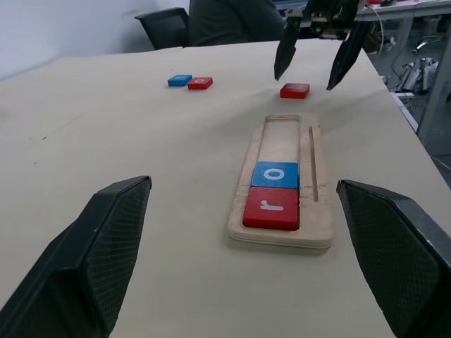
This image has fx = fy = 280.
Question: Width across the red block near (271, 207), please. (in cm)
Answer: 3.2

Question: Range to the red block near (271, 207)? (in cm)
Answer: 16.9

